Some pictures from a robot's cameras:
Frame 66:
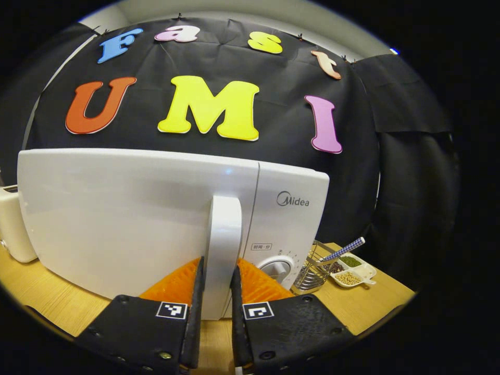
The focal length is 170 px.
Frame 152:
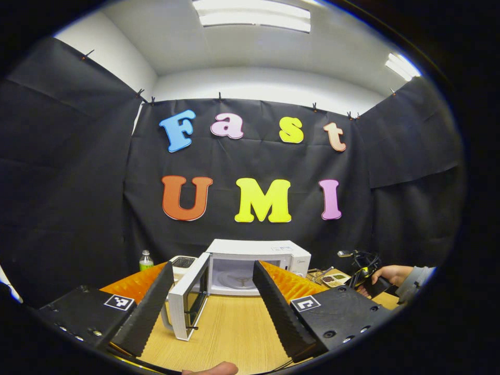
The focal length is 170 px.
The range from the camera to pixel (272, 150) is 105.9 centimetres.
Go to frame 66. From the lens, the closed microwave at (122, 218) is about 10.3 centimetres away.
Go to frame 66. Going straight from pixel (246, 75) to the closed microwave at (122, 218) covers 67.2 centimetres.
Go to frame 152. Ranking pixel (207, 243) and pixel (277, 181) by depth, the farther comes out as pixel (277, 181).
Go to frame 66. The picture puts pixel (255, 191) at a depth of 12.1 centimetres.
